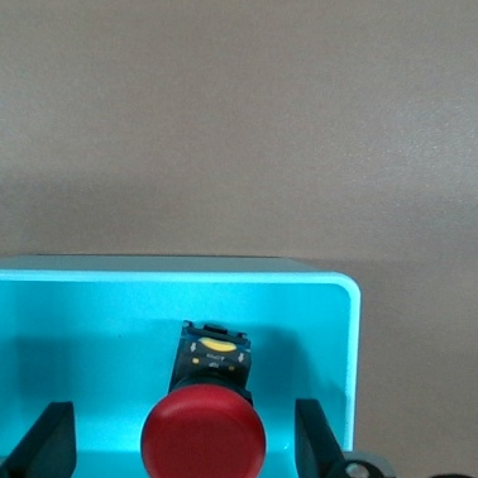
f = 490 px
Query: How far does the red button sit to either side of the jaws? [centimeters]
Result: right by 0.6
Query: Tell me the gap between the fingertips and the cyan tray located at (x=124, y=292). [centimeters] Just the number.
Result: 7.2
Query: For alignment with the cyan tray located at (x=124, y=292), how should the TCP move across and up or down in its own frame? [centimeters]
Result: left by 3.1 / up by 3.2
